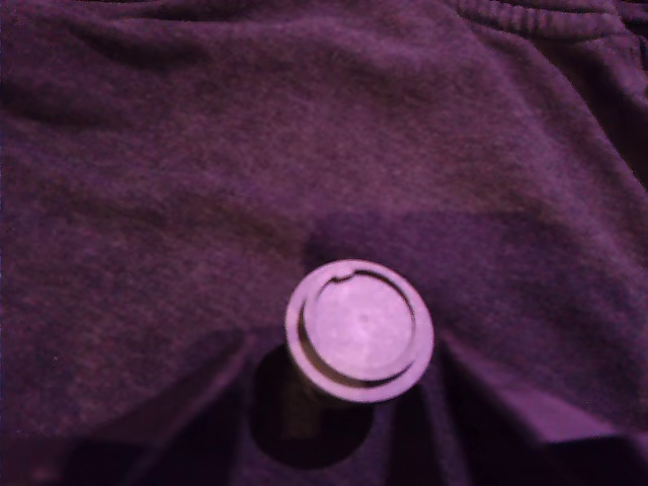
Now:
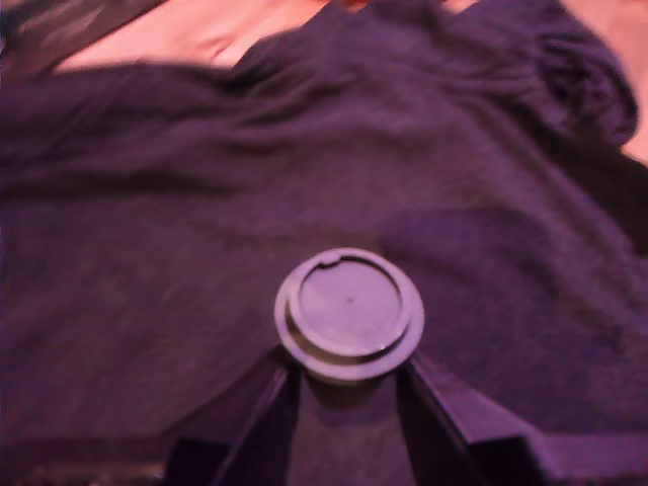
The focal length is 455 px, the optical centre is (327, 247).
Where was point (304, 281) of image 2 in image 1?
moved
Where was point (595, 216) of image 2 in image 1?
out of view
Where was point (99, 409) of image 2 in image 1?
out of view
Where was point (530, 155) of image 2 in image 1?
[588, 136]
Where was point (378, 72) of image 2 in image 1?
out of view
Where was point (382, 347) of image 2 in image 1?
moved
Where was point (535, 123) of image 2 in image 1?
[602, 86]
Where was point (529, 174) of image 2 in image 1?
[582, 166]
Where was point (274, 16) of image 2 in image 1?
out of view
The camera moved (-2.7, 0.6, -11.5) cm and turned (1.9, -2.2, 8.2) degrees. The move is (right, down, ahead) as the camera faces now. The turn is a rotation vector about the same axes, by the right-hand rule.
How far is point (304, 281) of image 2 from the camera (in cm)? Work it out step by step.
Same point in image 1: it moved, so can't triangulate
Depth by eye ≈ 11.1 cm
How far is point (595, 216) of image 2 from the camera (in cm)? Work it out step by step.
Same point in image 1: out of view, so can't triangulate
Depth by eye ≈ 28.4 cm
